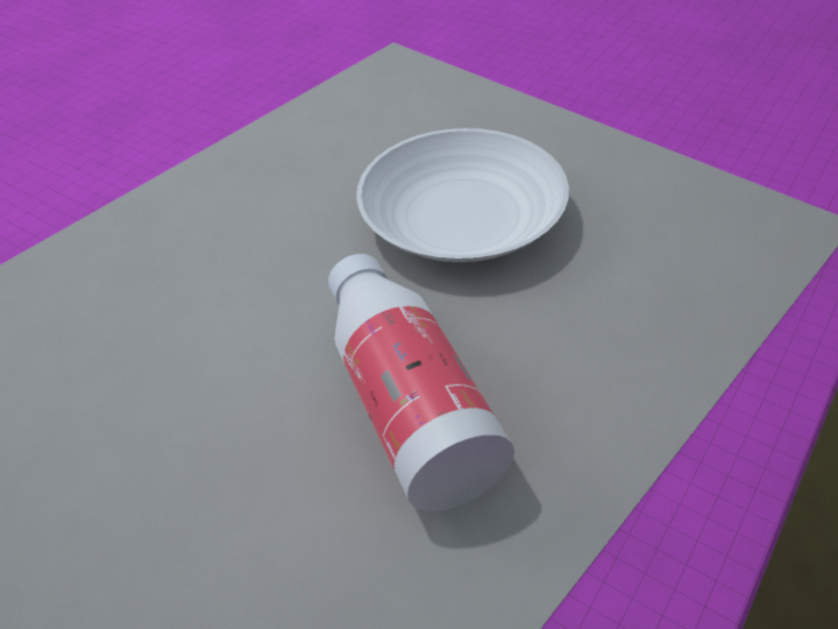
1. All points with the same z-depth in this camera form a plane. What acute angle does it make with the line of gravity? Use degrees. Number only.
46
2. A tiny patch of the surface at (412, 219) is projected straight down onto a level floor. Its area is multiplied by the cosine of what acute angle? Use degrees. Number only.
2
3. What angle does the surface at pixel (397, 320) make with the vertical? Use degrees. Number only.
86
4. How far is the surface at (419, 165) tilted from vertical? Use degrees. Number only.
52
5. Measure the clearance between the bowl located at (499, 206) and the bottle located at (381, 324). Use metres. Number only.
0.02
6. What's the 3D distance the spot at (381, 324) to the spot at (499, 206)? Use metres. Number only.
0.16
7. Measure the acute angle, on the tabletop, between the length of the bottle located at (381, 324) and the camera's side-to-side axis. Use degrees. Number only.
67
